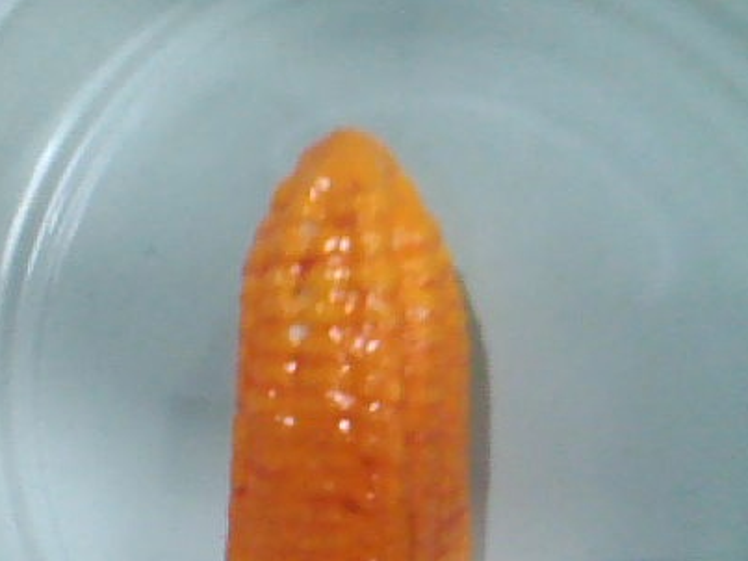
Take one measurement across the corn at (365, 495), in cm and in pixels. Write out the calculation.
Real size ≈ 3.8 cm
Edge pixels: (232, 495), (468, 495)
Size in pixels = 468 - 232 = 236 px
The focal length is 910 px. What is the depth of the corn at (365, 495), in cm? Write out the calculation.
Distance from the camera = focal length * real size / size in pixels = 910 * 3.8 / 236 = 14.7 cm
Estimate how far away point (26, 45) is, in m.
0.169
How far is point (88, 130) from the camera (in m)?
0.180
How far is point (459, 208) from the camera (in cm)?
16.7
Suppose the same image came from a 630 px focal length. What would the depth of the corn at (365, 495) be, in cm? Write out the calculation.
Distance from the camera = focal length * real size / size in pixels = 630 * 3.8 / 236 = 10.1 cm
